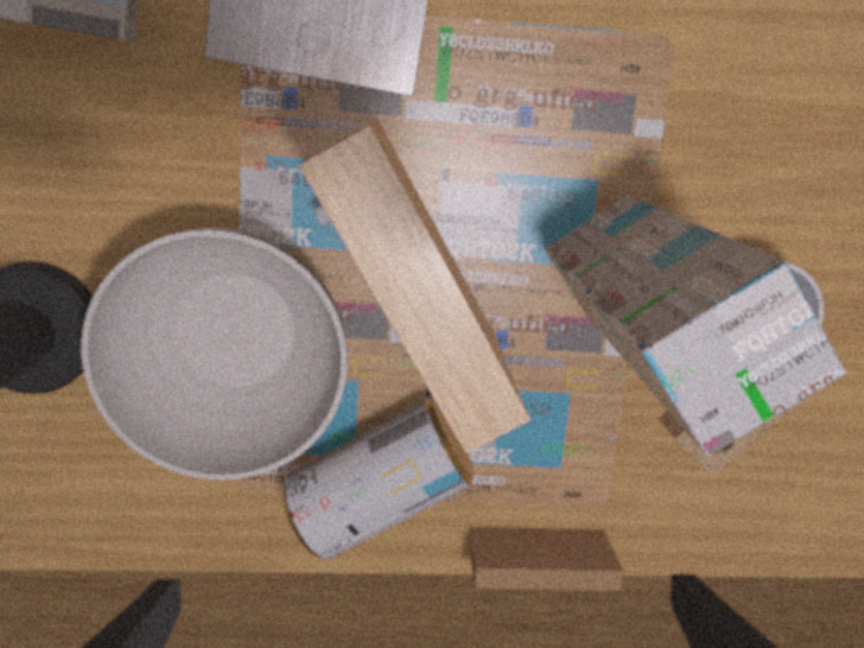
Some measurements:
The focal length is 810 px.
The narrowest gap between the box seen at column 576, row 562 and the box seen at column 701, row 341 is 171 mm.
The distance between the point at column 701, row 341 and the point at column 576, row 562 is 293 mm.
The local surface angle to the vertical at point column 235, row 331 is 90 deg.
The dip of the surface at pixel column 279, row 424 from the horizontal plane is 57 deg.
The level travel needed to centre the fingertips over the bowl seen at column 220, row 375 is 134 mm.
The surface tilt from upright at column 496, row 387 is 90 deg.
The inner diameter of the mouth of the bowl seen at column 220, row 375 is 156 mm.
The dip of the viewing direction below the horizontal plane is 74 deg.
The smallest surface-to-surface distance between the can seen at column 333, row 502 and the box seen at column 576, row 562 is 51 mm.
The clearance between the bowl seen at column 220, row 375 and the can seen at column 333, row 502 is 25 mm.
